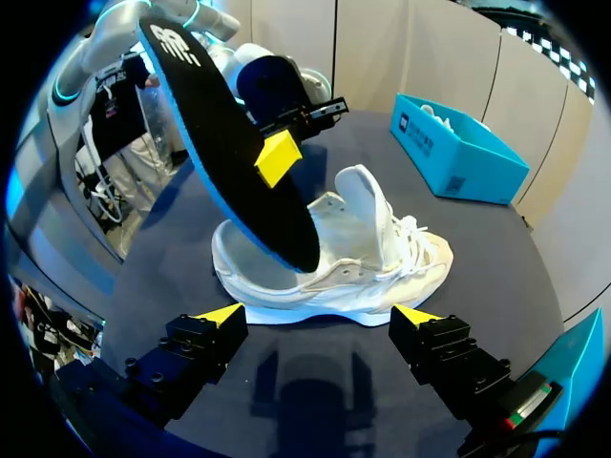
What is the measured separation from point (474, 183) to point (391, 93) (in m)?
1.480

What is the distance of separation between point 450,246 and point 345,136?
1.371 ft

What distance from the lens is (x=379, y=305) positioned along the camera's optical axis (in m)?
0.195

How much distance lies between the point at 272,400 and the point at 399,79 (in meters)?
1.947

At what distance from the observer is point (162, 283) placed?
0.784 feet

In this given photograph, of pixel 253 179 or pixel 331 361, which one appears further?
pixel 331 361

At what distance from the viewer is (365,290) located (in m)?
0.183

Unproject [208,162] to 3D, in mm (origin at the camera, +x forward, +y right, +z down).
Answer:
(84, -55, -36)

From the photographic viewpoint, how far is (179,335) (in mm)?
66

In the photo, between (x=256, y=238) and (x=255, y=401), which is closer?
(x=256, y=238)

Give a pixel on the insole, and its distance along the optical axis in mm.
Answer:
(229,144), 100 mm

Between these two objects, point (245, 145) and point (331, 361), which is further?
point (331, 361)

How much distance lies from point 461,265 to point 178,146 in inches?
108.43

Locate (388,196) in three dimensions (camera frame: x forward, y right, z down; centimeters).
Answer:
(36.9, 13.4, -7.5)

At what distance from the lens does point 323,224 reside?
20.4 centimetres

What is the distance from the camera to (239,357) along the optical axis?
7.48 inches

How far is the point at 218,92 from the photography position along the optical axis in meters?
0.094

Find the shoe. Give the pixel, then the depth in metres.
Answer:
(376, 272), 0.158 metres

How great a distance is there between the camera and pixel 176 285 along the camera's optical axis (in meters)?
0.240
